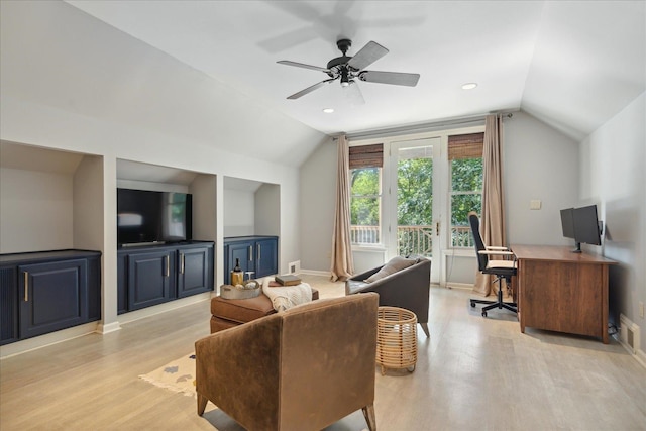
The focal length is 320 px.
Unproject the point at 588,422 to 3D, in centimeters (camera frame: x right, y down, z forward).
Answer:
(154, 120, 187)

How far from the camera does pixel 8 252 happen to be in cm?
319

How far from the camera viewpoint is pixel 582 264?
10.2 ft

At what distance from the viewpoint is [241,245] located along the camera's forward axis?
5.25 meters

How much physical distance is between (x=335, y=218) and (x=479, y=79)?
3250 millimetres

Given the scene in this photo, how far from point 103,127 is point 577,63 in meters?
4.43

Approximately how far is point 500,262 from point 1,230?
5473 millimetres

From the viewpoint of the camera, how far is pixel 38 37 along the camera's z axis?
97.3 inches

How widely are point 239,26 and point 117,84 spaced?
56.0 inches

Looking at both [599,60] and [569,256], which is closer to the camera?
[599,60]

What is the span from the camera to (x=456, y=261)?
5262 mm

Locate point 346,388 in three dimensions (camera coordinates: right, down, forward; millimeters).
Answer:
(119, 868, 1627)

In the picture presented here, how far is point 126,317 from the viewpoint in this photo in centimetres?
362

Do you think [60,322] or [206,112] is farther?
[206,112]

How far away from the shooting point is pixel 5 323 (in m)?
2.70

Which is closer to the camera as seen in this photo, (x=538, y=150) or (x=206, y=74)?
(x=206, y=74)

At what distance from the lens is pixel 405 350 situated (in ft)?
8.09

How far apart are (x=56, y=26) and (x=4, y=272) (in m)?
2.01

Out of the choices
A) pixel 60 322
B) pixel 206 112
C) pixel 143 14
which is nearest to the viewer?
pixel 143 14

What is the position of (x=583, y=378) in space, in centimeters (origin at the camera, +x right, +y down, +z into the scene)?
(193, 120, 239)

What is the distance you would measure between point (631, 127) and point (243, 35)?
11.2ft

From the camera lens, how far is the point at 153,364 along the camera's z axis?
261 cm

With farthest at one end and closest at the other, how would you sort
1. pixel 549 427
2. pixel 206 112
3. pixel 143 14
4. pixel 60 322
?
1. pixel 206 112
2. pixel 60 322
3. pixel 143 14
4. pixel 549 427
